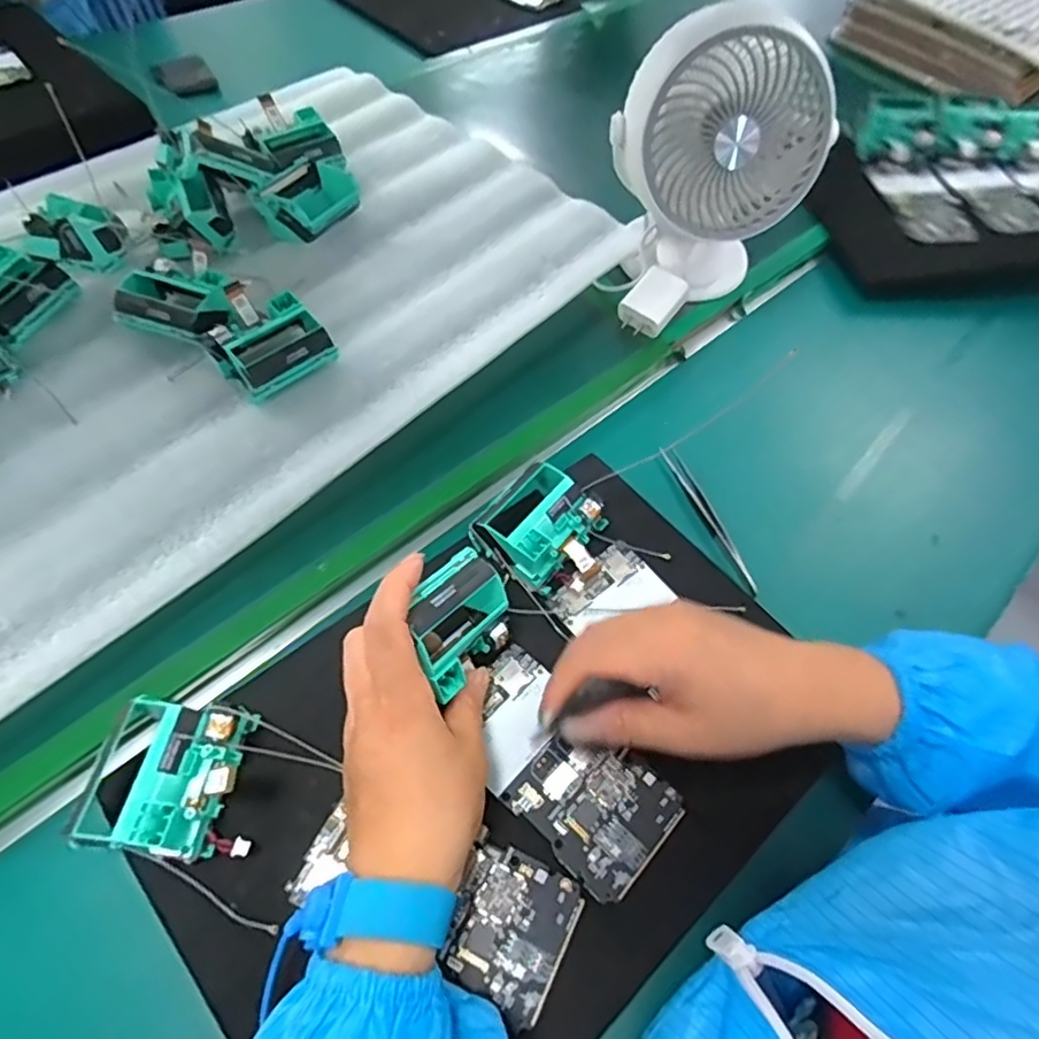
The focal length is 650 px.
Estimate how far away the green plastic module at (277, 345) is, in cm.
45.1
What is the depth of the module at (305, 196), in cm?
54.0
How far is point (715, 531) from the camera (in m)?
0.447
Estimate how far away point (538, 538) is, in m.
0.388
